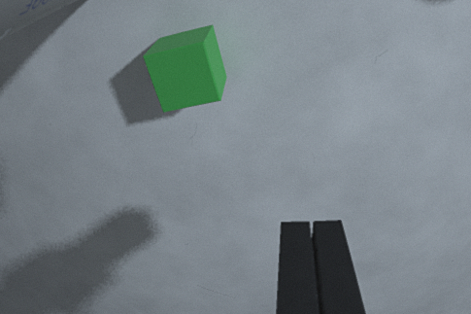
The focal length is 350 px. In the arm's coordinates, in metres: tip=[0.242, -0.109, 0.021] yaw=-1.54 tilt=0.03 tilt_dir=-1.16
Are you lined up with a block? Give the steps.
Block: pixel (186, 69)
Where the gripper would land: (292, 118)
Error right in the picture ~ -0.044 m
Error up in the picture ~ 0.038 m
Picture right, in the arm's axes = (cos(yaw), sin(yaw)) = (cos(-1.54), sin(-1.54)) = (0.031, -1.000)
Picture up, in the arm's axes = (-sin(yaw), cos(yaw)) = (1.000, 0.031)
Move = error right * picture right + error up * picture up = -0.044 * (0.031, -1.000) + 0.038 * (1.000, 0.031) = (0.037, 0.045) m
Target = tip + move = (0.242, -0.109) + (0.037, 0.045) = (0.279, -0.064) m
Distance to move = sqrt(0.037**2 + 0.045**2) = 0.058 m
Lined up (within 0.02 m)? 0.058 >= 0.02, so no
